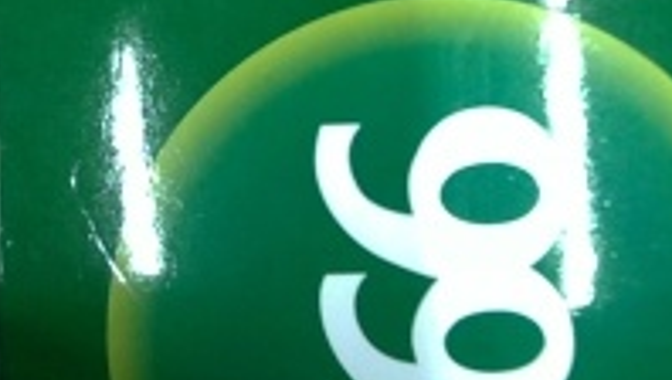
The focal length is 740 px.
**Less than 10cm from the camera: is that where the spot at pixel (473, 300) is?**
Yes

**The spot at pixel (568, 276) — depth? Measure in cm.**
Approximately 6.5cm.

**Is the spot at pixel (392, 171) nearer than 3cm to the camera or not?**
No

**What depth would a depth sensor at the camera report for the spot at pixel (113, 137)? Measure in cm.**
Roughly 6.4cm.

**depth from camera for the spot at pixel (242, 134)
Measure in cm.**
It's about 6.4cm away.

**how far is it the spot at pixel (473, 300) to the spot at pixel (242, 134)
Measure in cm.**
I get 2.5cm.

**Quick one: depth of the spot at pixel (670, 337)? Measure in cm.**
It's roughly 6.6cm from the lens.

